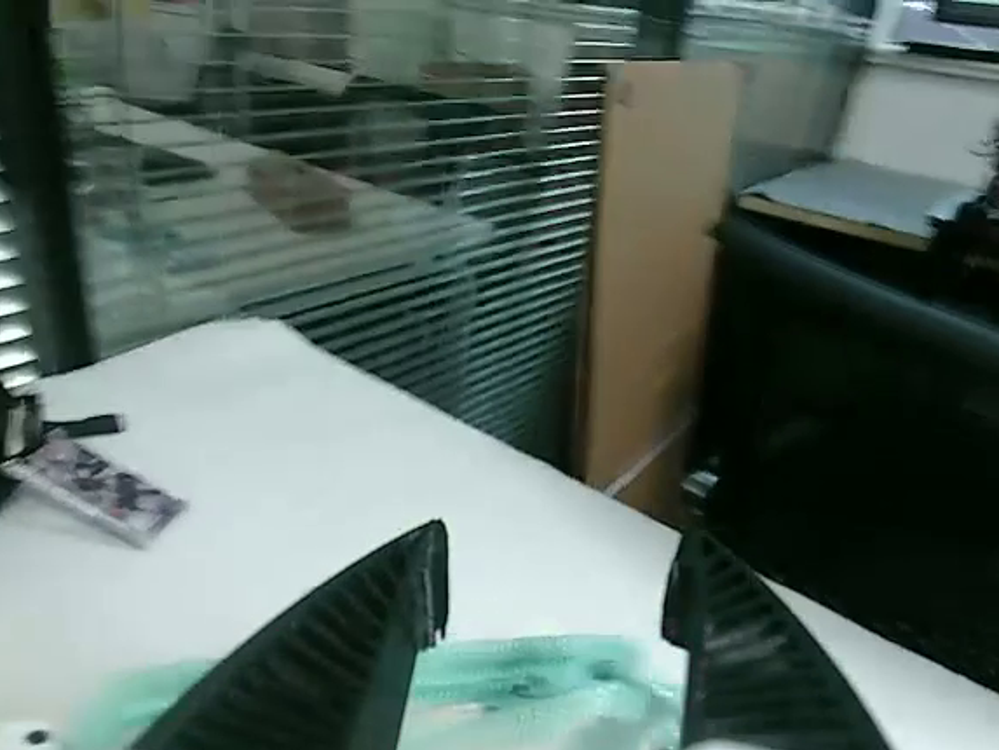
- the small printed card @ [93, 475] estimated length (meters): 0.09
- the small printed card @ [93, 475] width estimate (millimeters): 43
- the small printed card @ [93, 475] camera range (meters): 0.50
